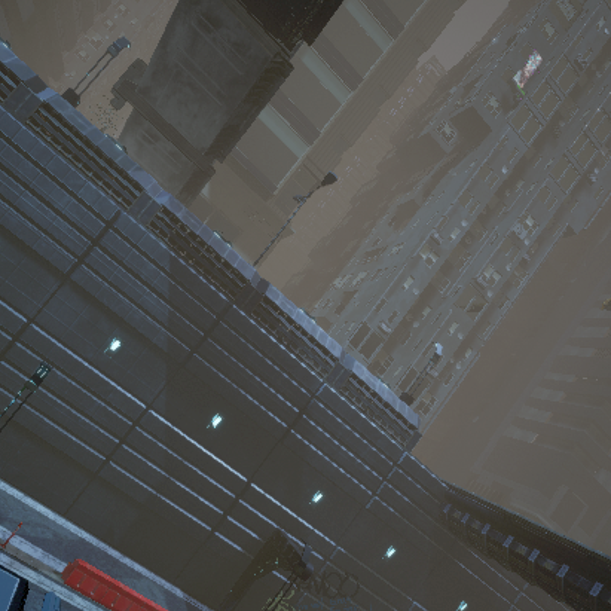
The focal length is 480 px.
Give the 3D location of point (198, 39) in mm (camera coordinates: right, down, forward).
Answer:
(-4659, -11009, 21397)

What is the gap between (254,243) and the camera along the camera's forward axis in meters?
42.4

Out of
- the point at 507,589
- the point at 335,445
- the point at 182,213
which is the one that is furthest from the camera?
the point at 507,589

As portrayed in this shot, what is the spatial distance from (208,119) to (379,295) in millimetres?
21868

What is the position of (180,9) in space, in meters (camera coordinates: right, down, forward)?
(-5.26, -11.90, 20.86)

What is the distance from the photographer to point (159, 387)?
2022 cm

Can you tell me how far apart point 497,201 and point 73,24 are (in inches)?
1837

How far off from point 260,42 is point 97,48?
63240mm

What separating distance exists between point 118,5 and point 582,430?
81.7 metres

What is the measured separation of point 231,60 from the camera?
2156 centimetres

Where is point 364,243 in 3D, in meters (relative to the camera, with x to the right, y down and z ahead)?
(6.03, -6.30, 53.70)

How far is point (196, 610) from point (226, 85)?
922 inches

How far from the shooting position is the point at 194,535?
20290 mm

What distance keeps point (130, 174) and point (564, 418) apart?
5236 cm

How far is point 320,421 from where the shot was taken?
22987mm

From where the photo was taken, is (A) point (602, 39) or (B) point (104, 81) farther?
(B) point (104, 81)

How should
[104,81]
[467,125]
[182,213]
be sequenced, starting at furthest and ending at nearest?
1. [104,81]
2. [467,125]
3. [182,213]

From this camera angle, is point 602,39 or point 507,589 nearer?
point 507,589

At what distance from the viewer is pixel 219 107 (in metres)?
23.0

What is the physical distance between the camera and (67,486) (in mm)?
18460

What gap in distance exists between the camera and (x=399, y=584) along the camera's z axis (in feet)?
81.0

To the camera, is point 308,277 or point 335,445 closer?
point 335,445

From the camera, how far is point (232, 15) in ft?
67.3
